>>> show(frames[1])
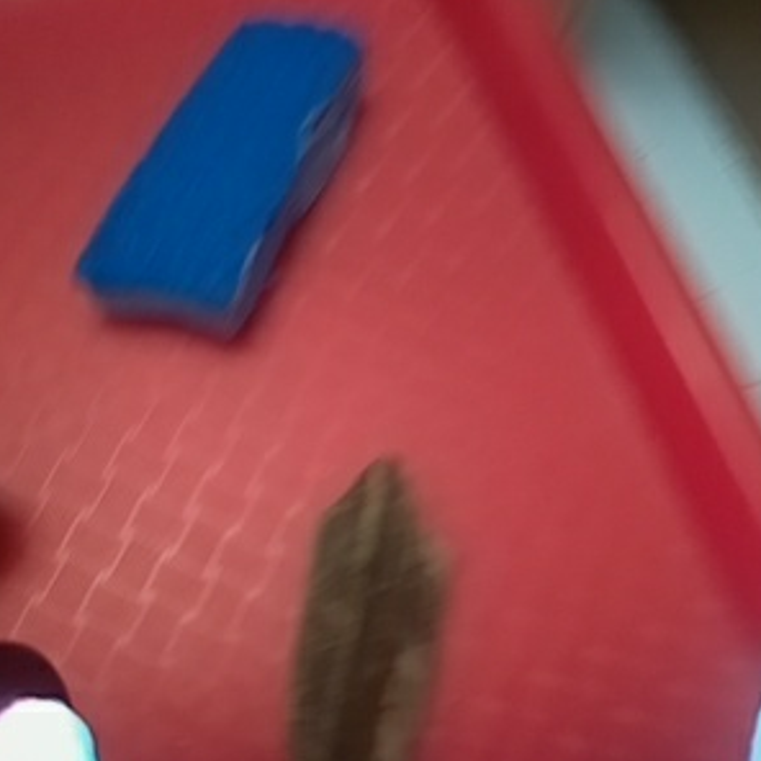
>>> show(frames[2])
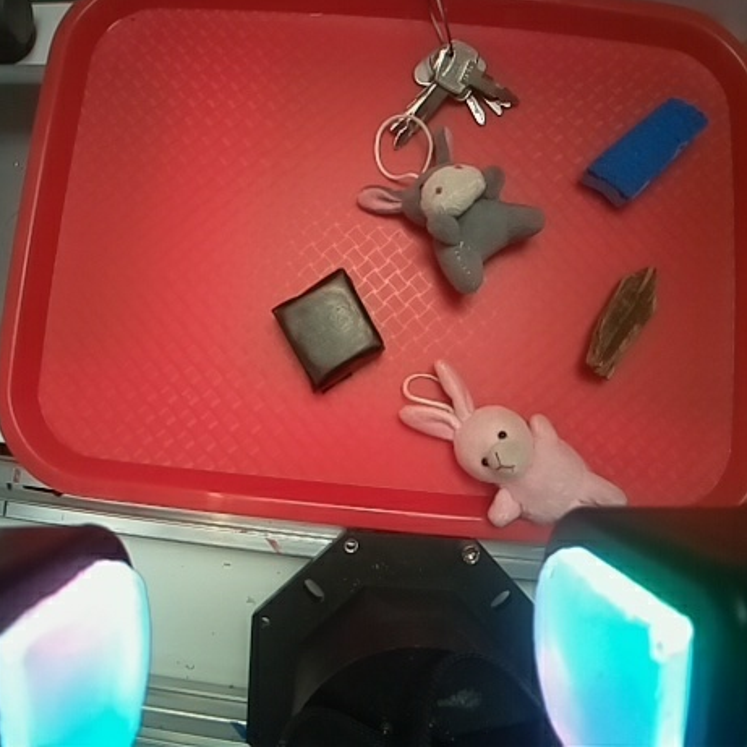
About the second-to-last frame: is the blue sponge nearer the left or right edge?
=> left
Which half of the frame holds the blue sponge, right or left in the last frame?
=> right
